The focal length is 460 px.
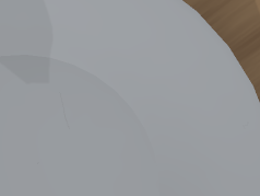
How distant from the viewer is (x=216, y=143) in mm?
199

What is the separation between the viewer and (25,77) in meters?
0.196

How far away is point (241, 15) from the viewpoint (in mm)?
204

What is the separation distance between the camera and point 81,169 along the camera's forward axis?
206 mm

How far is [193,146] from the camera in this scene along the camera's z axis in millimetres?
202

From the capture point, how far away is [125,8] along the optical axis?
0.598 feet

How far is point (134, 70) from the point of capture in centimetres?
19.5

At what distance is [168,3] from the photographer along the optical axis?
0.588ft
